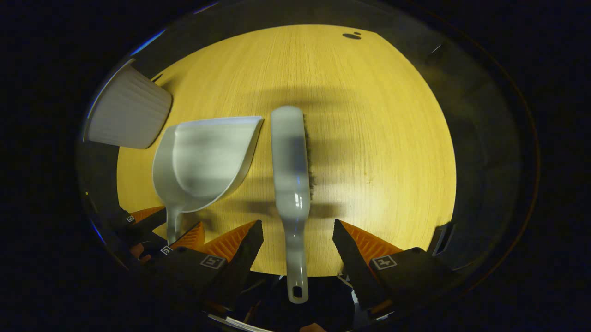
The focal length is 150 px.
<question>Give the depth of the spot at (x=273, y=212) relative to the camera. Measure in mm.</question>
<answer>190 mm or so.</answer>
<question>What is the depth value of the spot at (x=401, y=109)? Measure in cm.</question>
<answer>18.9 cm or so.</answer>
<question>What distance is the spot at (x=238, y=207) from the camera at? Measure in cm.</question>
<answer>That's 19.4 cm.</answer>
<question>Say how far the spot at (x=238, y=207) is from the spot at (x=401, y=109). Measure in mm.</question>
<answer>Straight line: 321 mm.</answer>
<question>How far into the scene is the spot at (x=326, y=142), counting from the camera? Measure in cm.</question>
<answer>19.5 cm, roughly.</answer>
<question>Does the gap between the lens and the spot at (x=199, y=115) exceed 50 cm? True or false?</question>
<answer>false</answer>
